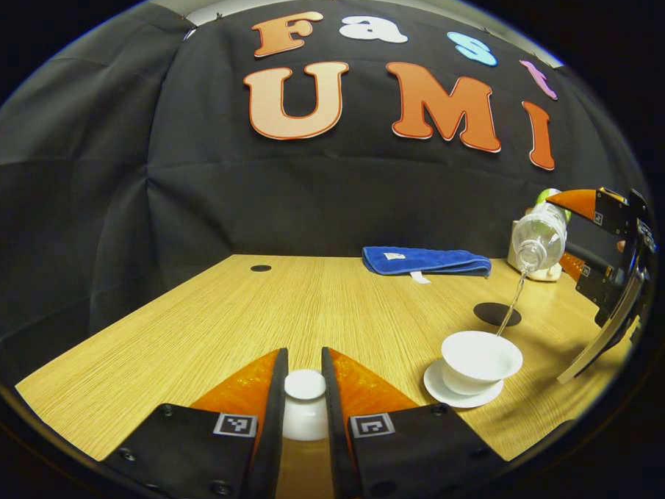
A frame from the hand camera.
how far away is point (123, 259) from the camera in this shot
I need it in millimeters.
about 452 millimeters
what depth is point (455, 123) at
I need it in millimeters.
about 542 millimeters
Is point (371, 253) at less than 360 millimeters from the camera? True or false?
false
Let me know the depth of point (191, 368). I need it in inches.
about 7.7 inches
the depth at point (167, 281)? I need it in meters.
about 0.629 meters
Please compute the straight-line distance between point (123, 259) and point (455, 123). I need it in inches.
about 41.4 inches
